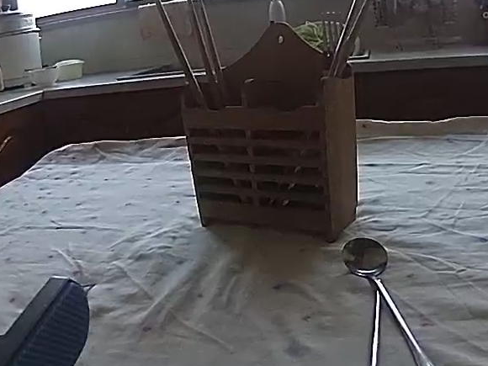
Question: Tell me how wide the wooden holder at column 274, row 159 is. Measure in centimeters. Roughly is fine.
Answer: 16cm

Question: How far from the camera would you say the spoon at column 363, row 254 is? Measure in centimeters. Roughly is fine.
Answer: 38cm

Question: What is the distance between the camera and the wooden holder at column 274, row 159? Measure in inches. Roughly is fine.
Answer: 18in

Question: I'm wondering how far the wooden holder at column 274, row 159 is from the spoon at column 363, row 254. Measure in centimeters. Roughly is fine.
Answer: 12cm

